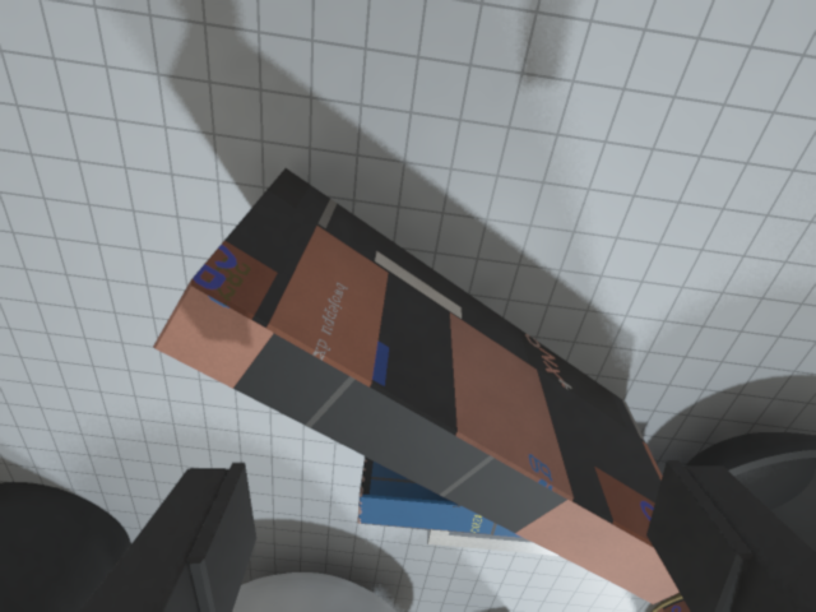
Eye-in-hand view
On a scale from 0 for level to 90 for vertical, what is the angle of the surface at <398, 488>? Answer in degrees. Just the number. 90
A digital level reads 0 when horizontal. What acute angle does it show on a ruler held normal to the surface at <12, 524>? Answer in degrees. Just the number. 5
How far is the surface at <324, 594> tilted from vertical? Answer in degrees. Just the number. 25
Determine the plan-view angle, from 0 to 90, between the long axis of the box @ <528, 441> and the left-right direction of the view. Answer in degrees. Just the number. 37
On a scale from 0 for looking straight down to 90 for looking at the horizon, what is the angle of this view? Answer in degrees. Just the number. 33
